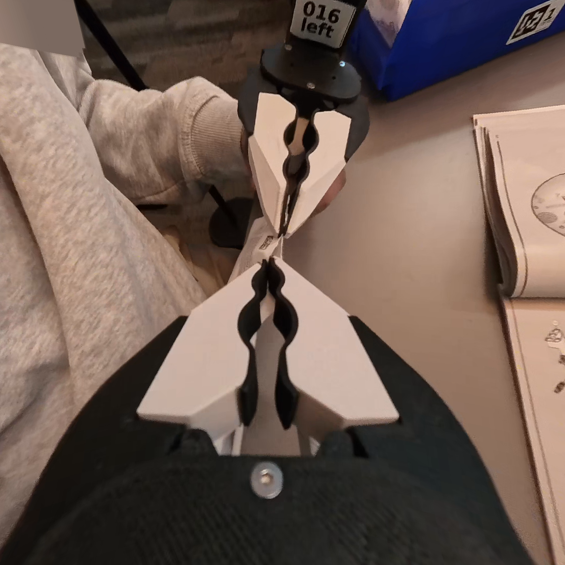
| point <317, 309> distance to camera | 99 millimeters |
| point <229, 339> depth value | 84 millimeters |
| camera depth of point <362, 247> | 280 millimeters |
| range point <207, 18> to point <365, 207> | 1985 millimeters |
